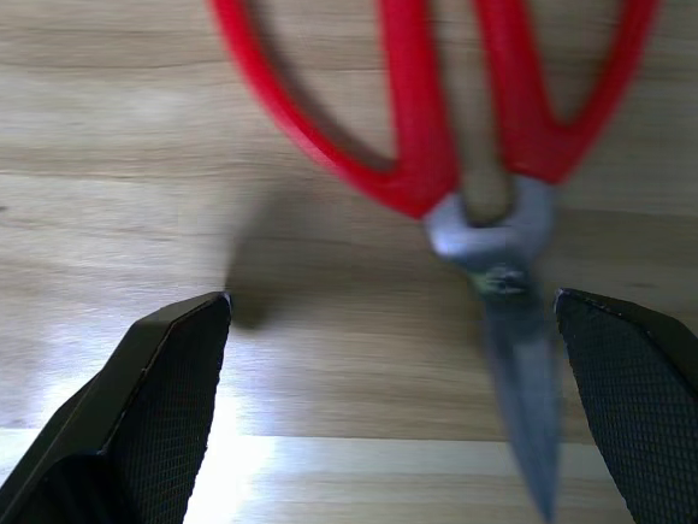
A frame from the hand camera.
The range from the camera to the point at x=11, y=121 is 0.097 m.
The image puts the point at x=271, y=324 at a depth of 0.107 m.
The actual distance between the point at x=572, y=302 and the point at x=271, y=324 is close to 0.064 m.
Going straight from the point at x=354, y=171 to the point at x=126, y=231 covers 0.050 m.
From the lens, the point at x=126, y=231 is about 0.101 m away.
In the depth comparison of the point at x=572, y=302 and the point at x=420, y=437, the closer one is the point at x=572, y=302.
